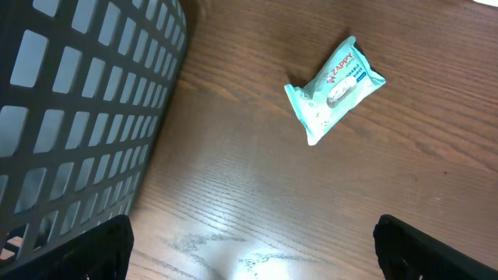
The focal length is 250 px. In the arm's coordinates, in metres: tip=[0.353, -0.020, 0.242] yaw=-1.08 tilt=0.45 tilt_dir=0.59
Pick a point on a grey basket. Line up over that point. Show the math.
Grey basket: pixel (92, 51)
Where the gripper would land: (259, 164)
Error right in the image: about -0.102 m
Error up in the image: about 0.089 m
Image right, in the arm's axes = (cos(yaw), sin(yaw)) = (cos(-1.08), sin(-1.08)) = (0.471, -0.882)
Image up, in the arm's axes = (-sin(yaw), cos(yaw)) = (0.882, 0.471)
Move = error right * image right + error up * image up = -0.102 * (0.471, -0.882) + 0.089 * (0.882, 0.471) = (0.030, 0.132) m
Goal = tip + move = (0.353, -0.020) + (0.030, 0.132) = (0.383, 0.112) m
Distance to move = sqrt(0.030^2 + 0.132^2) = 0.135 m
Already lined up (within 0.02 m)? 0.135 >= 0.02, so no
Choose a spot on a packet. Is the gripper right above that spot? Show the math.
Packet: pixel (346, 81)
Where the gripper would land: (259, 164)
Error right in the image: about 0.103 m
Error up in the image: about 0.103 m
Image right, in the arm's axes = (cos(yaw), sin(yaw)) = (cos(-1.08), sin(-1.08)) = (0.471, -0.882)
Image up, in the arm's axes = (-sin(yaw), cos(yaw)) = (0.882, 0.471)
Move = error right * image right + error up * image up = 0.103 * (0.471, -0.882) + 0.103 * (0.882, 0.471) = (0.139, -0.042) m
Goal = tip + move = (0.353, -0.020) + (0.139, -0.042) = (0.492, -0.062) m
Distance to move = sqrt(0.139^2 + (-0.042)^2) = 0.145 m
Lined up (within 0.02 m)? 0.145 >= 0.02, so no
